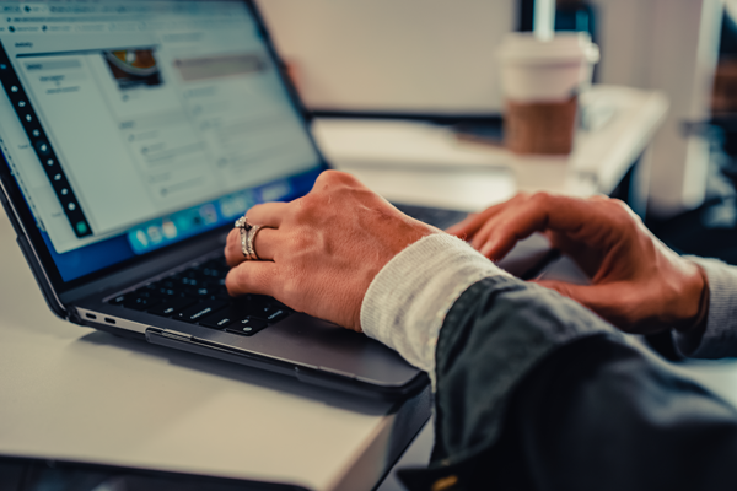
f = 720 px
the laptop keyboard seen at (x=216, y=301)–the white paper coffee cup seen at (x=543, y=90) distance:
396 millimeters
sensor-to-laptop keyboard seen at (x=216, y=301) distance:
454 millimeters
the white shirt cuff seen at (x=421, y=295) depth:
391 millimeters
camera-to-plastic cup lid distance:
671 millimeters
